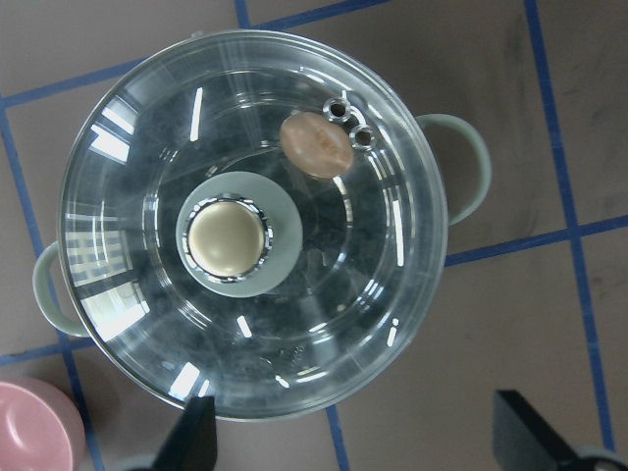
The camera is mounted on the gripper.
### For my depth test, please say which of point (23,153) and point (290,67) is the farther object.
point (23,153)

### Taking depth into account, what's the distance between point (290,67) and point (424,162)?
~10.2 centimetres

### How far away does point (398,40) sit from the point where this was shot?
~38.6 centimetres

### If you stretched a string from point (583,145) straight to point (398,40), how long would it be?
~18.0 centimetres

### camera distance: point (66,248) less than point (583,145)?
yes

### Depth check: is point (424,162) in front of point (219,243) from the camera's point of view?
no

